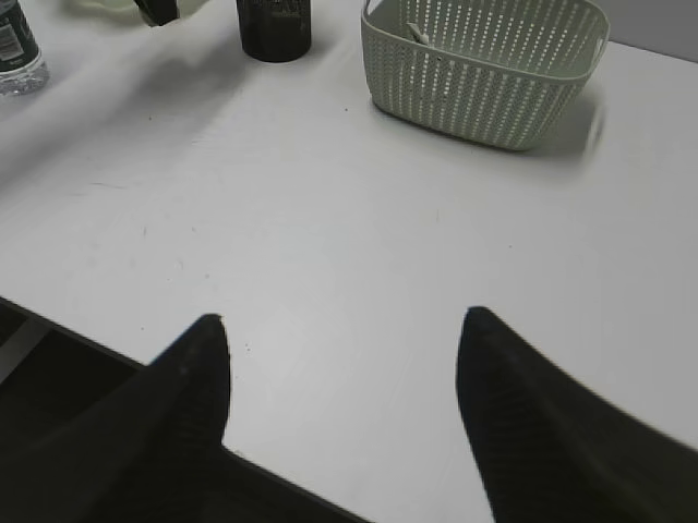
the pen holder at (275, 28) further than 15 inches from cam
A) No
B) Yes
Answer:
B)
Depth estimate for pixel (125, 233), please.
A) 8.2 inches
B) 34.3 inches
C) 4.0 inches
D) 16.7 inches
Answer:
D)
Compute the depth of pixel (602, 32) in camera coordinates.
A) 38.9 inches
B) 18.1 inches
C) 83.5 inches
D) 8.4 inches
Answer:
B)
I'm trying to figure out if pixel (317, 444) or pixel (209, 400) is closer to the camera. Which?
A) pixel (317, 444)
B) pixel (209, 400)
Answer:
B)
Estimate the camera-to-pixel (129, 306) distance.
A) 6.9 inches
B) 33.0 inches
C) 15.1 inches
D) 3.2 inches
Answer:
C)
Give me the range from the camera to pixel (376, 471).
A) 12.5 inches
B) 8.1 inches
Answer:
A)
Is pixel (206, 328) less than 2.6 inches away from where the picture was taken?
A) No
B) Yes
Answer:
A)
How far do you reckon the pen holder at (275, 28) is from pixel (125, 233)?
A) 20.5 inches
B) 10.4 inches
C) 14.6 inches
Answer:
B)
